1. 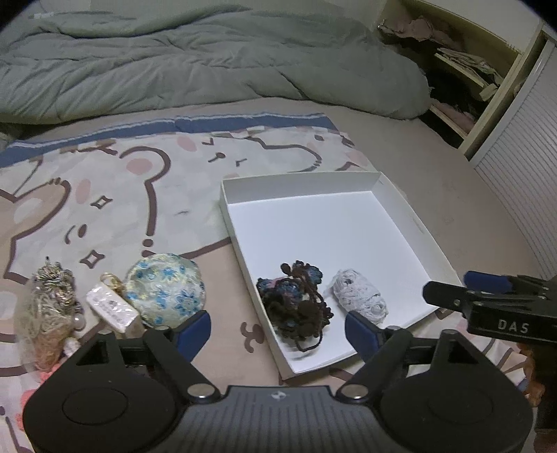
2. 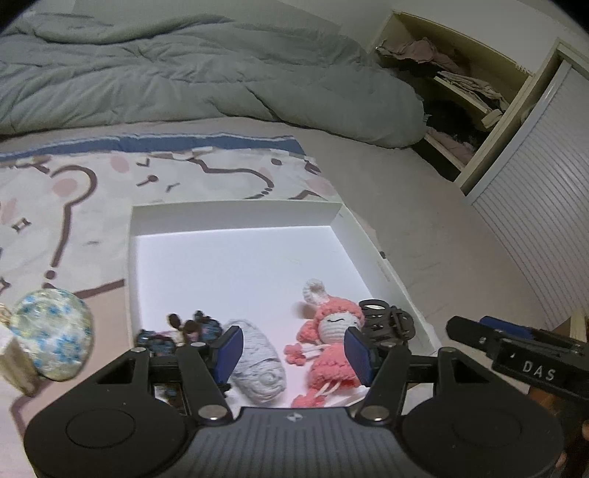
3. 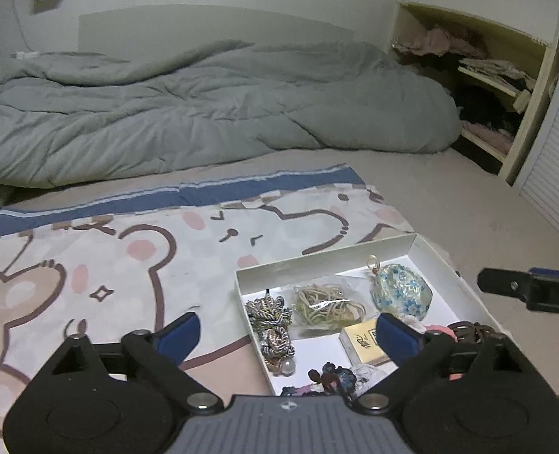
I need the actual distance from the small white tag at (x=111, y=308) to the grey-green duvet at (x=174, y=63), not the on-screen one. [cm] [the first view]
64.5
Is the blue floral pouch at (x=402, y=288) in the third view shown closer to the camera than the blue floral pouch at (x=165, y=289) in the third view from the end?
No.
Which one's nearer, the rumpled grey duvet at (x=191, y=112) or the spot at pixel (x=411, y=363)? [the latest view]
spot at pixel (x=411, y=363)
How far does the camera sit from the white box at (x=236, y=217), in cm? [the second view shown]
36.7
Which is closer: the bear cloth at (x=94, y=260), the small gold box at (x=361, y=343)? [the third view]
small gold box
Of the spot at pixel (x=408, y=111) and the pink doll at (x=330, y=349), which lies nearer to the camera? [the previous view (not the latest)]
pink doll at (x=330, y=349)
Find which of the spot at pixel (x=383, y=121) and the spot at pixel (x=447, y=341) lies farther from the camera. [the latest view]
spot at pixel (x=383, y=121)
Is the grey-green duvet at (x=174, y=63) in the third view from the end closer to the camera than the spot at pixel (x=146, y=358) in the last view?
No.
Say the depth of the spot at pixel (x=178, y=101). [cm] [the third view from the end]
54.6
